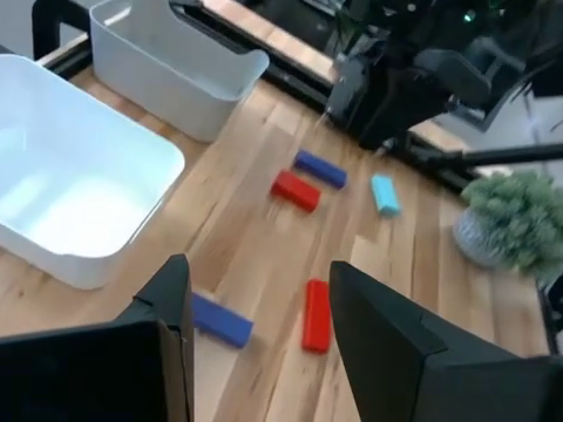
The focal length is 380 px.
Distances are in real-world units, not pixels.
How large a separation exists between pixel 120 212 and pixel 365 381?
343 millimetres

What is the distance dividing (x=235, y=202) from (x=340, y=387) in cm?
22.9

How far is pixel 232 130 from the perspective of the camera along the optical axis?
51.9cm

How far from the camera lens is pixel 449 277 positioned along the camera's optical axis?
540 mm

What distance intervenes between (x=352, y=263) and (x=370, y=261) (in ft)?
0.095

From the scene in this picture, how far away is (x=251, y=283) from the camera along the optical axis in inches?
15.69

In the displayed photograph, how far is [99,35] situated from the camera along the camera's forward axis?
41.4cm

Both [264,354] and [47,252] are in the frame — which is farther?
[264,354]

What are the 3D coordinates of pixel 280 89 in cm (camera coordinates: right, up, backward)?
(-0.2, 19.8, -62.4)

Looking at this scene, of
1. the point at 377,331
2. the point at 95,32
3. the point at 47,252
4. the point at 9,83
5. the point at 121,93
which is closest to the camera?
the point at 377,331

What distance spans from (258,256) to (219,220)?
59 mm

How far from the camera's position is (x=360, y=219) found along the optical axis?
20.85 inches

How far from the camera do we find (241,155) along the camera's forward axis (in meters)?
0.499

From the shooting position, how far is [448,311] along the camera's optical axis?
19.72 inches

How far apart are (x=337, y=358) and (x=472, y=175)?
455 mm

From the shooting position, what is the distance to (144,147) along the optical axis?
0.357 metres

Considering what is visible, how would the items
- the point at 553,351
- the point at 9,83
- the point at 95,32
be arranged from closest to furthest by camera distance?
the point at 9,83
the point at 95,32
the point at 553,351

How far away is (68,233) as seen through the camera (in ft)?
1.110

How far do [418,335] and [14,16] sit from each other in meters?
2.173

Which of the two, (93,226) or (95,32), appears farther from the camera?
(95,32)

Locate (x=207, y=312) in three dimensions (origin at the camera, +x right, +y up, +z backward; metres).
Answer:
(-0.069, -0.093, -0.344)

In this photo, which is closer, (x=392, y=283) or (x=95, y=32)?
(x=95, y=32)

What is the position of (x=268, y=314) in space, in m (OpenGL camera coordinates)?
(-0.014, -0.106, -0.386)
